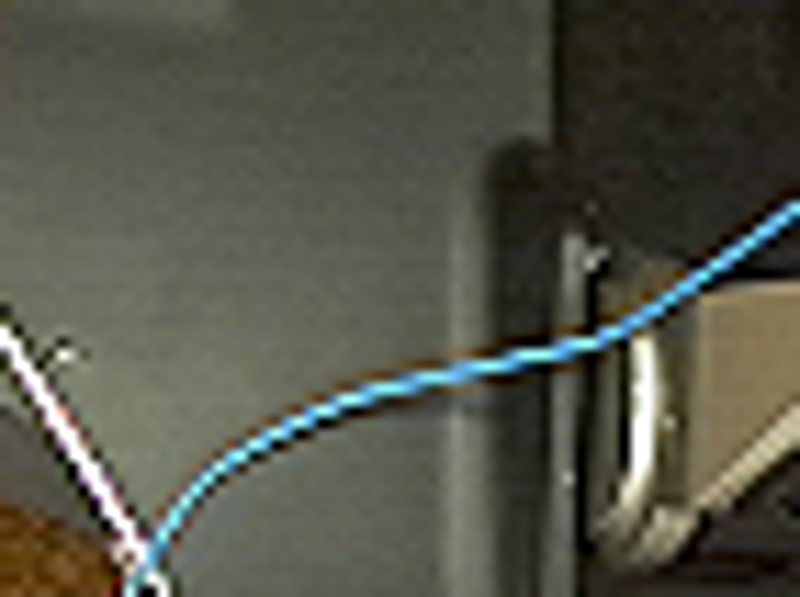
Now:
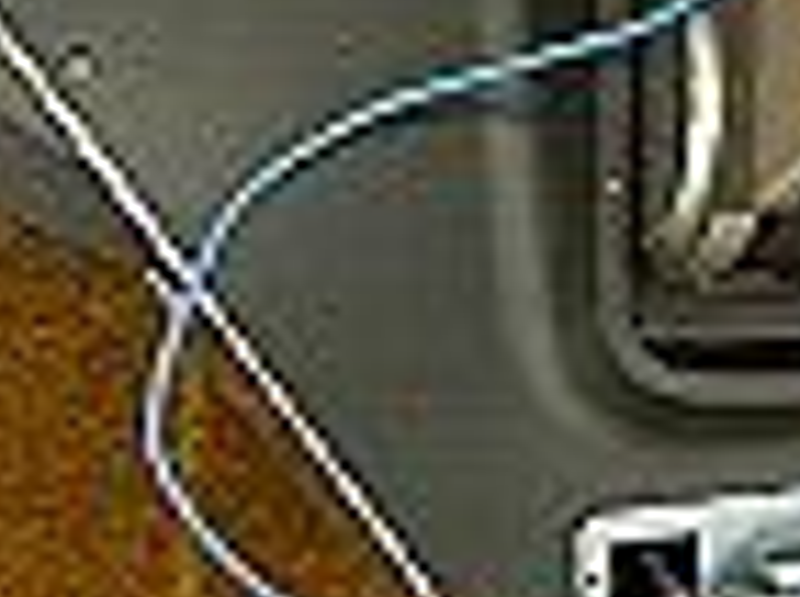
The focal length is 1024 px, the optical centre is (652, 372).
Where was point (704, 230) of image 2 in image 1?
[647, 520]
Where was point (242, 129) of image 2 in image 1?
[212, 414]
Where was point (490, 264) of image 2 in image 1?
[439, 549]
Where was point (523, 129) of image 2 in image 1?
[480, 425]
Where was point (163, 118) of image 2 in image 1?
[138, 404]
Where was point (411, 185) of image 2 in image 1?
[368, 472]
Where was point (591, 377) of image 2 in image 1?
out of view
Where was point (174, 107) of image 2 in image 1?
[151, 394]
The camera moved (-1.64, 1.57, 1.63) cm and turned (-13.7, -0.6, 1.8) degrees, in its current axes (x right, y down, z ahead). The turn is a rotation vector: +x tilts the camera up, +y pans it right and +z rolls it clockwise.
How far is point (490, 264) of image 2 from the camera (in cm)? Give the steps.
Same point in image 1: (439, 549)
Lens distortion: small
With the camera's turn undone = (439, 549) rotated by (13.7, 0.6, -1.8) degrees = (455, 309)
Parallax in y = 309 - 264 = 45 px
Pixels from centre = 309 - 372 = -63 px
Depth = (focal length * move down - pixels from centre * move ahead) / parallax = (1024 * 1.57 - (-63) * 1.63) / 45 = (1607.68 - (-102.69)) / 45 = 1710.37 / 45 = 38.0 cm
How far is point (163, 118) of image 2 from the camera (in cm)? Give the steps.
Same point in image 1: (138, 404)
Lens distortion: small
With the camera's turn undone = (138, 404) rotated by (13.7, 0.6, -1.8) degrees = (139, 173)
Parallax in y = 173 - 118 = 55 px
Pixels from centre = 173 - 372 = -199 px
Depth = (focal length * move down - pixels from centre * move ahead) / parallax = (1024 * 1.57 - (-199) * 1.63) / 55 = (1607.68 - (-324.37)) / 55 = 1932.05 / 55 = 35.1 cm
